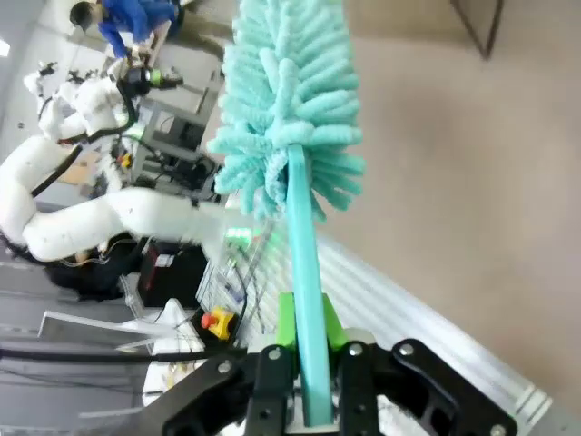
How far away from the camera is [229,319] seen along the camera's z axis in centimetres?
94.4

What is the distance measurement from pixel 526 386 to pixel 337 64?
0.435m

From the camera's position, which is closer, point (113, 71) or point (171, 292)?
point (113, 71)

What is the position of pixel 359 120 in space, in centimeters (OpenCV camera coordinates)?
(12.4, -19.4, 57.3)

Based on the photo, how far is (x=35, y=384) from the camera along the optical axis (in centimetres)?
197.7

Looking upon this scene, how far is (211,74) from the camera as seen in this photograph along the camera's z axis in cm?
303.9

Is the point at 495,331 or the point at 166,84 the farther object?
the point at 166,84

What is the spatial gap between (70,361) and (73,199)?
17.854 ft

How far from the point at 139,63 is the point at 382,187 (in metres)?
0.733

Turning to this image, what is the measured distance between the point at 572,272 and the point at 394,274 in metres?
0.269

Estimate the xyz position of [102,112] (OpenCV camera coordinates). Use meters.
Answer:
(-0.556, -0.331, 0.802)

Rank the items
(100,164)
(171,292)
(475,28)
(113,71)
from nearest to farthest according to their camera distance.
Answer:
(475,28), (113,71), (171,292), (100,164)

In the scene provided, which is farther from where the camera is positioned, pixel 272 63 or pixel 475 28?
pixel 475 28

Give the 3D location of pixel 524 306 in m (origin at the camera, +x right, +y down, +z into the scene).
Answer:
(0.298, 0.104, 0.336)

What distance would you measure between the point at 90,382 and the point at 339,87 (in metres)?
3.269

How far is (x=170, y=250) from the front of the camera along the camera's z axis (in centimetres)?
220.1

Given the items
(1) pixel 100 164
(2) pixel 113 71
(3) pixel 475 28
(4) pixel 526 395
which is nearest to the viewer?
(4) pixel 526 395

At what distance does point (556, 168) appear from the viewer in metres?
0.321

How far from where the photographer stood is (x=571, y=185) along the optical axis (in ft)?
0.996

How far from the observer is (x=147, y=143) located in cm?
206.0

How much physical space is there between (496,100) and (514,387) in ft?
1.321

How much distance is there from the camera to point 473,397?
8.0cm

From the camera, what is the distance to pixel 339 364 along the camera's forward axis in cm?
10.7
